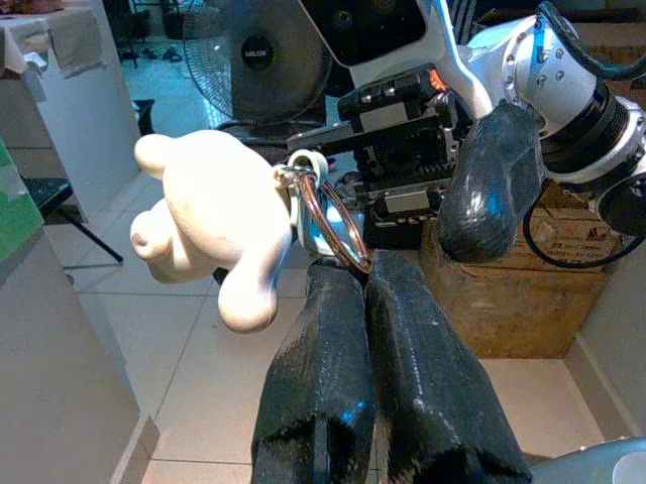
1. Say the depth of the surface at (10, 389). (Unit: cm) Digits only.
56.9
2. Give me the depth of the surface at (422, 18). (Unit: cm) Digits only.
14.7
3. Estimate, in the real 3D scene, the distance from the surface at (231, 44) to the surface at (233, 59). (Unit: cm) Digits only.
3.7
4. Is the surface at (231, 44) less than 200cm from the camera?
Yes.
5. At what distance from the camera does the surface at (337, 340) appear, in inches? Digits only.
2.6
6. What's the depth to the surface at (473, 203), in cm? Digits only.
9.1
